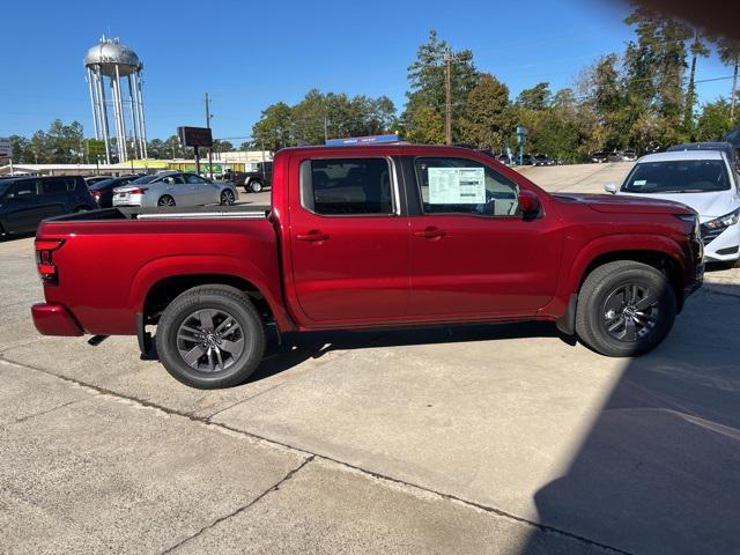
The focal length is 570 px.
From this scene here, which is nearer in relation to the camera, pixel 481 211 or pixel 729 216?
pixel 481 211

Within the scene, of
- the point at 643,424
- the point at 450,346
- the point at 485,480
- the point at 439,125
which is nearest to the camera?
the point at 485,480

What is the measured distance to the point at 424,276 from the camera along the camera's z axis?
4.59 metres

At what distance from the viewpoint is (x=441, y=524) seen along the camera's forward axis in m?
2.80

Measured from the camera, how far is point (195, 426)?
13.1 feet

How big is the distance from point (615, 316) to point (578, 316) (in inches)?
12.1

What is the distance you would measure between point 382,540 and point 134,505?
136 centimetres

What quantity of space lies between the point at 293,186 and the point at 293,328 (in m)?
1.14

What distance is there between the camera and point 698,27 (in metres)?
1.05

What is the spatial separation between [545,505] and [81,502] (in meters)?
2.46

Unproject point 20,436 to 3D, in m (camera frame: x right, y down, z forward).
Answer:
(-2.39, 1.09, 3.93)

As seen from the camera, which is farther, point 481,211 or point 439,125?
point 439,125

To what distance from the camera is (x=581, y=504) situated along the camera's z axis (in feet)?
9.53

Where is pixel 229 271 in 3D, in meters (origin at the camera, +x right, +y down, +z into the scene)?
(-1.07, -0.05, 4.39)

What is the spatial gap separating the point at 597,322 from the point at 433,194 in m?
1.77

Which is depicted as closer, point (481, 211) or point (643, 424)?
point (643, 424)

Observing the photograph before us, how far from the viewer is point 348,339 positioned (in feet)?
19.0

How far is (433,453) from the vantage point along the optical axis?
3465 millimetres

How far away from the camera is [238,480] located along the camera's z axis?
10.7 feet

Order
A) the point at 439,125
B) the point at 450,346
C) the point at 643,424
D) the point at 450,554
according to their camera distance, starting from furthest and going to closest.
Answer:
the point at 439,125 > the point at 450,346 > the point at 643,424 > the point at 450,554

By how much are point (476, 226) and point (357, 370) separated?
5.15ft

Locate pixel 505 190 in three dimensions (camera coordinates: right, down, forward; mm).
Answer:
(1124, -723, 4750)

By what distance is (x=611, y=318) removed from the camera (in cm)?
489
